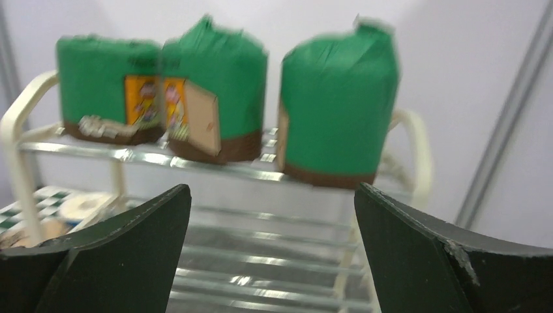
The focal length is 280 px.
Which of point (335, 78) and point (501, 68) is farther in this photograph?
point (501, 68)

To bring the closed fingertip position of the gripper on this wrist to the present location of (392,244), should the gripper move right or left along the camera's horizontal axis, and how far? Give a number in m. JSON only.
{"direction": "right", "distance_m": 0.044}

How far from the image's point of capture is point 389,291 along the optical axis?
4.16 inches

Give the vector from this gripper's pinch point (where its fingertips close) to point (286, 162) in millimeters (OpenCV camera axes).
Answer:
(12, -13, 127)

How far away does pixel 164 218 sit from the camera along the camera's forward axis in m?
0.113

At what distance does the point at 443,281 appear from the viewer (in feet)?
0.236

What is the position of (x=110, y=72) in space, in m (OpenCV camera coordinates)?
(-0.171, -0.088, 0.290)

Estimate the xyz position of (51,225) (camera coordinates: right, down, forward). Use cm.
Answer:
(-43.6, 13.2, 54.4)

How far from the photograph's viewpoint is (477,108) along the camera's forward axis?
0.548m

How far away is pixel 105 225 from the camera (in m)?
0.089

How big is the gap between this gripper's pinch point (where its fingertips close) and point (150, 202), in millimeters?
61

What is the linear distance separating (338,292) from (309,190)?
234mm

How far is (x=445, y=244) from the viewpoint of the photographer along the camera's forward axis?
0.072m

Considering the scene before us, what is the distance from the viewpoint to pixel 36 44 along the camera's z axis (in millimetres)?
722

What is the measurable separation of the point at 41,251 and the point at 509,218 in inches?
24.98

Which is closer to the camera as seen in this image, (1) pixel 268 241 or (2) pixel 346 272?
(2) pixel 346 272

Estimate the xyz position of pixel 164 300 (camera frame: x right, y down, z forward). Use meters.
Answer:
(-0.045, 0.058, 0.114)

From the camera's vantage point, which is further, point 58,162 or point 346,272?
point 58,162

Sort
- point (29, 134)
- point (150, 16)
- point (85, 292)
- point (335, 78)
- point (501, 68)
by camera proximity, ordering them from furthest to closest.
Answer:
point (150, 16), point (501, 68), point (29, 134), point (335, 78), point (85, 292)

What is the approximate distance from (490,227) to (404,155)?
0.205m

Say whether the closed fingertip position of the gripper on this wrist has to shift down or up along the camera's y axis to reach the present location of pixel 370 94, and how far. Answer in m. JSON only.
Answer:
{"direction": "up", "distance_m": 0.070}

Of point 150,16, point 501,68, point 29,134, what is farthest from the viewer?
point 150,16

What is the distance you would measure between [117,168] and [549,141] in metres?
0.717

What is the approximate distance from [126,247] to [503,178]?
2.126 feet

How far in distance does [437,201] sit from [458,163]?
0.312 feet

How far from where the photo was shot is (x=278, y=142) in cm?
28.7

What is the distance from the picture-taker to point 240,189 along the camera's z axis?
2.409 feet
